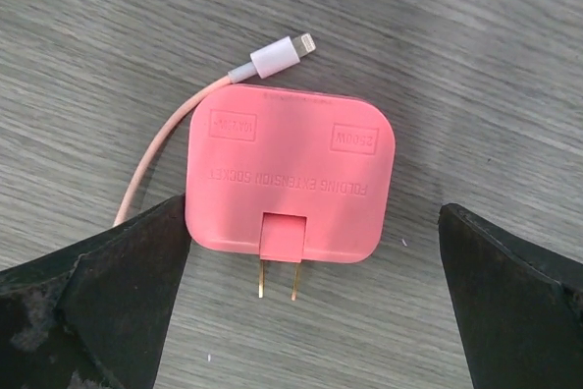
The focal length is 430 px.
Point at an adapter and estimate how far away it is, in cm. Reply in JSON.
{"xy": [292, 152], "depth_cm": 13.4}
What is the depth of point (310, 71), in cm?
14.5
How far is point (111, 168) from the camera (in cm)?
14.9
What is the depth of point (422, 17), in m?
0.14
